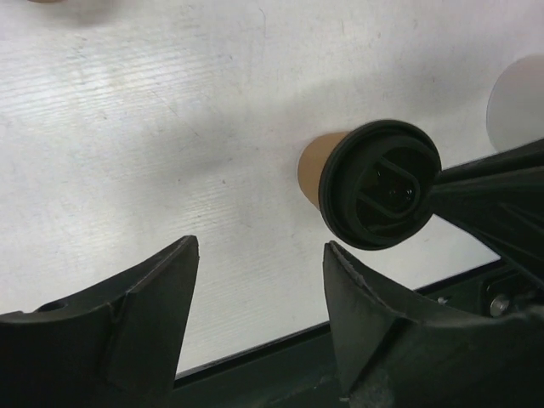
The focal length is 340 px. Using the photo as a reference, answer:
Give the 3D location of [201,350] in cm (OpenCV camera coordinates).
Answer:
(-6.7, 13.9, 32.4)

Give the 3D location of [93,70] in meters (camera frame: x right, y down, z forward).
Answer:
(-0.127, -0.099, 0.238)

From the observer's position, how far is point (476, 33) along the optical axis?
315 millimetres

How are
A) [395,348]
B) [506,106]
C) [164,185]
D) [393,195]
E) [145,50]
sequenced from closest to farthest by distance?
[395,348], [393,195], [145,50], [164,185], [506,106]

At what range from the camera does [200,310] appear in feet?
1.025

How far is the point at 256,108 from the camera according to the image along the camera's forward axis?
0.277 m

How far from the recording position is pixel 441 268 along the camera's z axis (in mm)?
381

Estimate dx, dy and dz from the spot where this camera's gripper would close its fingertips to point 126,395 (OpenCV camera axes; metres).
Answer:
(-0.031, 0.030, -0.067)

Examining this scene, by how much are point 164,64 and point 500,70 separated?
323 mm

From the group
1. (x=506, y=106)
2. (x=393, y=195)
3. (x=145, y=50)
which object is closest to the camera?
(x=393, y=195)

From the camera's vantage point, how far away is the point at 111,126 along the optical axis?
0.823 feet

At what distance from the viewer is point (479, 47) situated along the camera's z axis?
32.0cm

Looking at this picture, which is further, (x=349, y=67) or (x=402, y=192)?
(x=349, y=67)

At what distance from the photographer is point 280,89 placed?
0.279 m

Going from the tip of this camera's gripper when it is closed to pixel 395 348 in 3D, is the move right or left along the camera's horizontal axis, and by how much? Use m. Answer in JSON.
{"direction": "right", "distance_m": 0.029}

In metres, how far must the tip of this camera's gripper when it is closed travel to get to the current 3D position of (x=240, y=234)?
0.155

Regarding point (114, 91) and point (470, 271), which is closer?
point (114, 91)

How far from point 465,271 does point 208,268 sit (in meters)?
0.303

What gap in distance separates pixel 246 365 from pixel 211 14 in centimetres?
32.3

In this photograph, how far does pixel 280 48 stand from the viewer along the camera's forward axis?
27.0 cm

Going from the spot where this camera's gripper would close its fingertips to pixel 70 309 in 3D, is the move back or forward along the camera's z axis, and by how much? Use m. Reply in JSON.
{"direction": "back", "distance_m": 0.079}

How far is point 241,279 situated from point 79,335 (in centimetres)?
25.8

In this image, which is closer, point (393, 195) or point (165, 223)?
point (393, 195)

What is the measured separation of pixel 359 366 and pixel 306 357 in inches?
11.69

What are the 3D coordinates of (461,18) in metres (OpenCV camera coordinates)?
(0.177, -0.176, 0.306)

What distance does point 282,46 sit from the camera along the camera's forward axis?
27.0 cm

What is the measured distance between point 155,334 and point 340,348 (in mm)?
61
